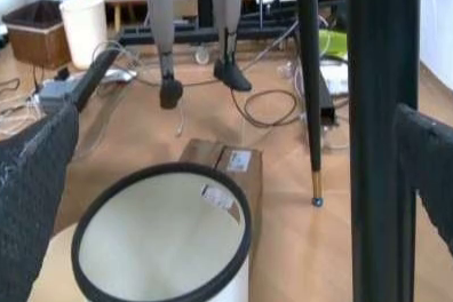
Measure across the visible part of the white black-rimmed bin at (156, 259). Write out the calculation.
True size ≈ 20.9 cm
Endpoints: (72, 259), (247, 259)
Size in pixels = 247 − 72 = 175 px
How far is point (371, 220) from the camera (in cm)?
29.8
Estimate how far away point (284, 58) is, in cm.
190.9
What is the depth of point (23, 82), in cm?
198.3
